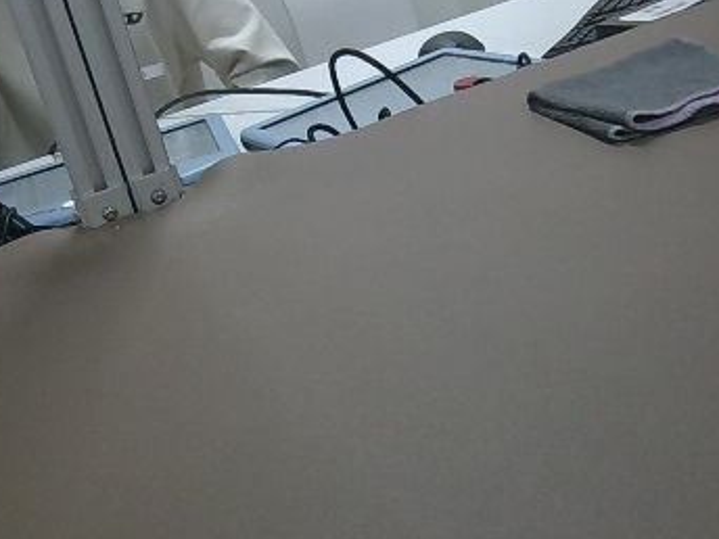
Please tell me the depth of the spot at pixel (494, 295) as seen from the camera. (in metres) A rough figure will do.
0.43 m
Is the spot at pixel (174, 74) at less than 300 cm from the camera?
yes
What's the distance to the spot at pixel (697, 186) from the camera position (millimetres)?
488 mm
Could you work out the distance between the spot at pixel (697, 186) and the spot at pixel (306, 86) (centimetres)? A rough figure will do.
87 cm
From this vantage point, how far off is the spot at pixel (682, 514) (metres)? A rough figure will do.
0.29 m
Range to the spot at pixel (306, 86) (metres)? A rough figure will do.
1.30 m
